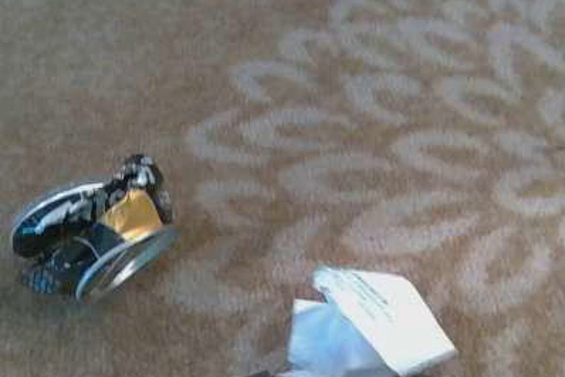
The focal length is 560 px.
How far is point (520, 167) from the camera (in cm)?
29.0
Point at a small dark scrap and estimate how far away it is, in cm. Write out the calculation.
Pixel: (92, 232)
Endpoints: (23, 270), (170, 200)
Apparent span = √((170 - 23)² + (270 - 200)²) = 163 px
Real span ≈ 6.8 cm
Depth = focal length · real span / apparent span = 560 · 6.8 / 163 = 23.4 cm
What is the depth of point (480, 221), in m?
0.273
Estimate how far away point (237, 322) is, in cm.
25.2
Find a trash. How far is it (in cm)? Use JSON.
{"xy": [354, 336], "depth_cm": 20.7}
